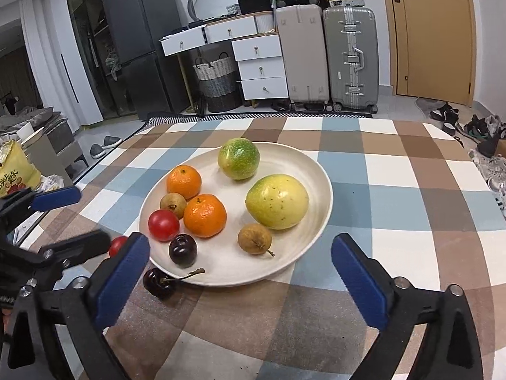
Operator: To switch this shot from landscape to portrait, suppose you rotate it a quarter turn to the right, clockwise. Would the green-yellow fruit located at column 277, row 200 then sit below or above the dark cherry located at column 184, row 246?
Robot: Below
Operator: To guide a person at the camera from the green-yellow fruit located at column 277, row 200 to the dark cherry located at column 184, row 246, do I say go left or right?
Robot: Left
